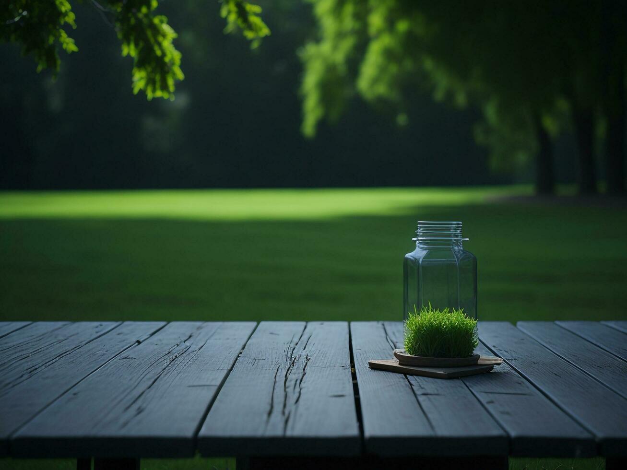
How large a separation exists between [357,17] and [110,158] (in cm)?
2325

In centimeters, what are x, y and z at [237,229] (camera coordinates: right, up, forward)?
(-140, 10, 1452)

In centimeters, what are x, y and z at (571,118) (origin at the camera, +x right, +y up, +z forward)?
(716, 324, 2191)

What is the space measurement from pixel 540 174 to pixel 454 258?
22805mm

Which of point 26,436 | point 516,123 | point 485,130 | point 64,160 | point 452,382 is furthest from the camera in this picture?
point 64,160

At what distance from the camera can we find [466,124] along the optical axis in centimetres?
4216

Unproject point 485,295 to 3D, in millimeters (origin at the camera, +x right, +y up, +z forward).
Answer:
(1603, -566, 7367)

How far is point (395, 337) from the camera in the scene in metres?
2.96

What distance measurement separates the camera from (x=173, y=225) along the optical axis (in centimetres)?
1542

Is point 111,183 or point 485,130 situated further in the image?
point 111,183

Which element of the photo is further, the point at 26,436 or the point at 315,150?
the point at 315,150

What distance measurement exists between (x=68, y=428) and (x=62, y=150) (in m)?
38.7

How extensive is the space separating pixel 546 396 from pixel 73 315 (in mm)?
4941

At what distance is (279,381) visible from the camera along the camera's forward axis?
7.13 ft

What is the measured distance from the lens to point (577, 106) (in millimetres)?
19141

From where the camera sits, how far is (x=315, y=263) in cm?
988

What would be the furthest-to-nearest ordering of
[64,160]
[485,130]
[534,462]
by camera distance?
1. [64,160]
2. [485,130]
3. [534,462]

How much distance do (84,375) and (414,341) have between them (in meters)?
0.95

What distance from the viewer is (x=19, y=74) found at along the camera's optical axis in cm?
3684

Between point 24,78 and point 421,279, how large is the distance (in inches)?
1495

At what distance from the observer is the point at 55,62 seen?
4711 millimetres

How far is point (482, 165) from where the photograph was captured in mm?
42500
